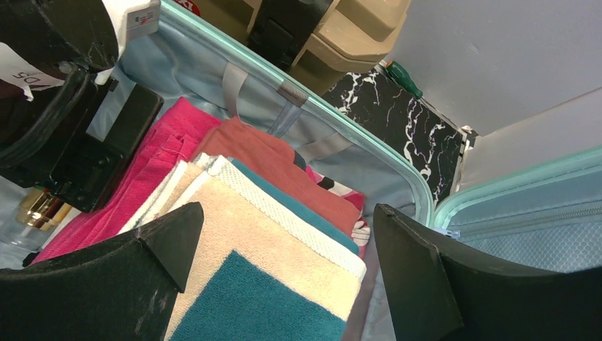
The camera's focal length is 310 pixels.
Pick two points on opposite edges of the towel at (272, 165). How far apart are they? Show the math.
True span ~ 17.7 cm
Endpoints: (209, 132), (357, 210)
Span in pixels = sqrt((357 - 209)**2 + (210 - 132)**2) = 167 px
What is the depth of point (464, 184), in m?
0.562
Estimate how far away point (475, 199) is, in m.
0.352
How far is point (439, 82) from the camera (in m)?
0.555
